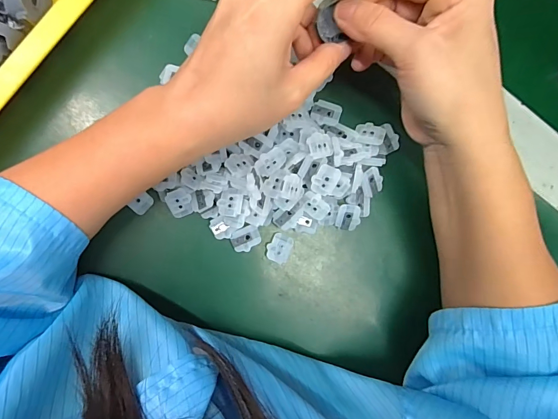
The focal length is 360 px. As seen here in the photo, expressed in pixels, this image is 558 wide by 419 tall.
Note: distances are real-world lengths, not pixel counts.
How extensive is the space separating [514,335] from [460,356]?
37mm

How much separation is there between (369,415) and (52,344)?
19.2 centimetres

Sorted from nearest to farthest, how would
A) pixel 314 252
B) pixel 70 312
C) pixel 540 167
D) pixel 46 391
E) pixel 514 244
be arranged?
pixel 46 391, pixel 70 312, pixel 514 244, pixel 314 252, pixel 540 167

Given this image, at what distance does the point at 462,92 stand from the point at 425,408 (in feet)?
0.609

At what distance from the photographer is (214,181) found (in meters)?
0.252

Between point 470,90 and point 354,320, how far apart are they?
18.1 cm

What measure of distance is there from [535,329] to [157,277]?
0.241 m

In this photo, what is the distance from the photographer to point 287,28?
0.598 ft

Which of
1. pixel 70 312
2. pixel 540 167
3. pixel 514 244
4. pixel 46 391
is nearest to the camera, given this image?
pixel 46 391

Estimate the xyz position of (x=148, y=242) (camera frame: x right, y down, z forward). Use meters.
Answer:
(-0.096, 0.024, 0.259)

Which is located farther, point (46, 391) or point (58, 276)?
point (58, 276)

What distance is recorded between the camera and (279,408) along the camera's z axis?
0.622 feet

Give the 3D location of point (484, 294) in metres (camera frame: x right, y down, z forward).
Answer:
(0.126, 0.053, 0.241)

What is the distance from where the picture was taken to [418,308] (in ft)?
0.968

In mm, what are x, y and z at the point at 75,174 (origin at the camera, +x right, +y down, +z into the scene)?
(-111, -19, 188)

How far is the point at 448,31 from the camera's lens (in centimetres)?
20.4

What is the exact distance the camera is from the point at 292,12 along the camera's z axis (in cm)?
17.9

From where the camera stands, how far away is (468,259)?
0.799 ft

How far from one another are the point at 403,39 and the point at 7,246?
0.764 feet

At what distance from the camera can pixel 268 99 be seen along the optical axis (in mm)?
195

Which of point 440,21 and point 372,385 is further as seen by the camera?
point 372,385

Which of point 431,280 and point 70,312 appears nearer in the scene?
point 70,312

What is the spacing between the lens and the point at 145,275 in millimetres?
258
